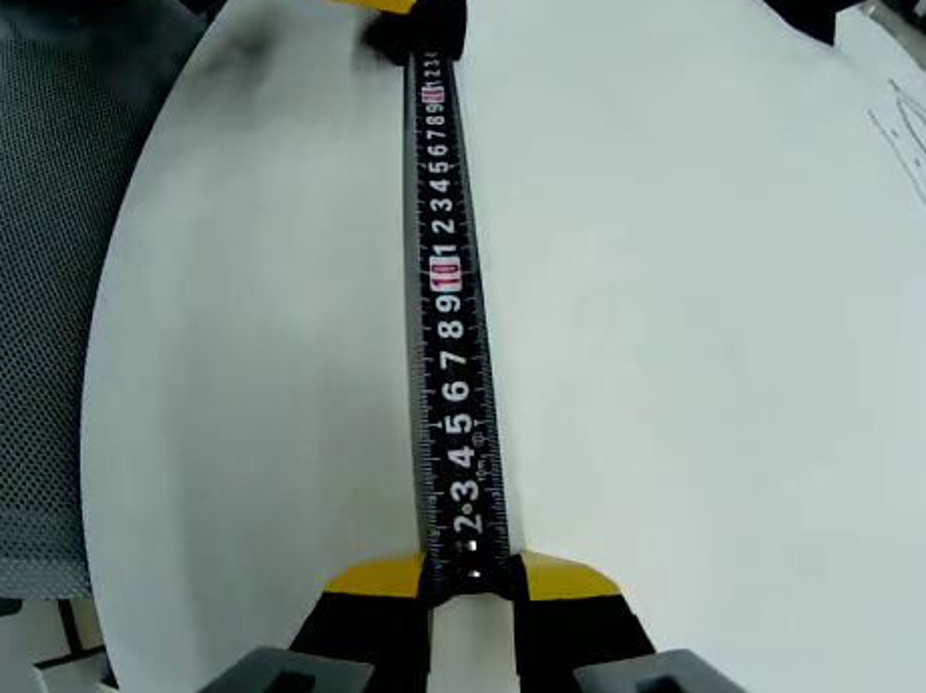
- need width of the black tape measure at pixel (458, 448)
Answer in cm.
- roughly 2.1 centimetres
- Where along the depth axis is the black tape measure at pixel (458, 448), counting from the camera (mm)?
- I'd estimate 121 millimetres.
